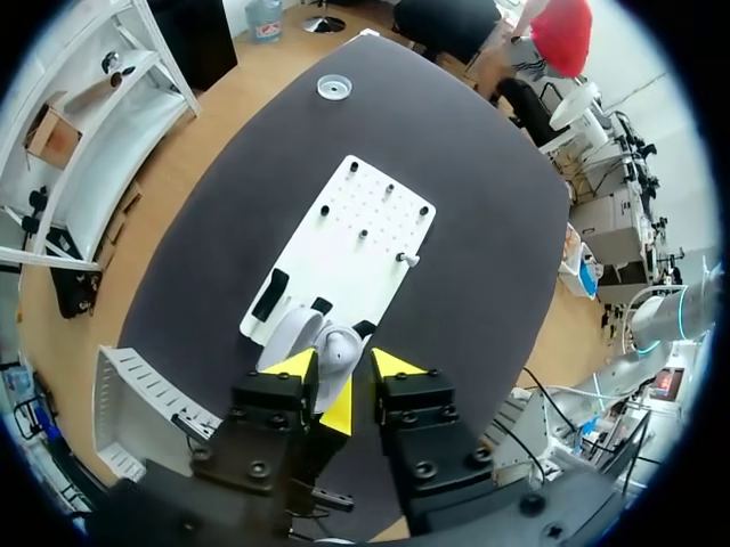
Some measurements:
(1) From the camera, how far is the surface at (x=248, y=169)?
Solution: About 12 in from the camera.
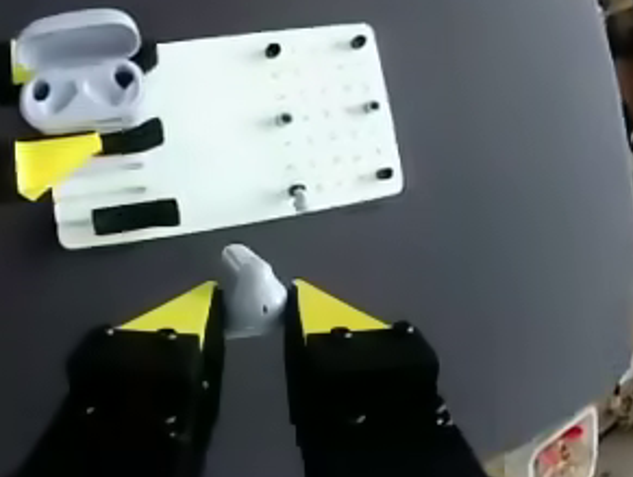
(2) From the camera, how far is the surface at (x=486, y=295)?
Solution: About 18 in from the camera.
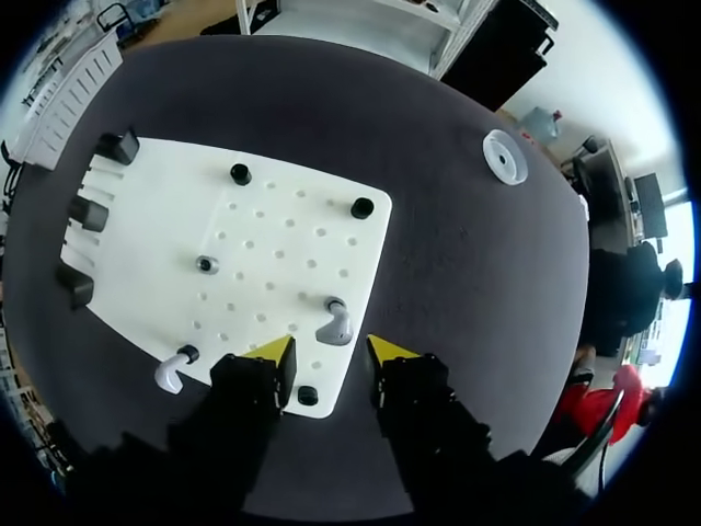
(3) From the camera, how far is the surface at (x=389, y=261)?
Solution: About 6 in from the camera.
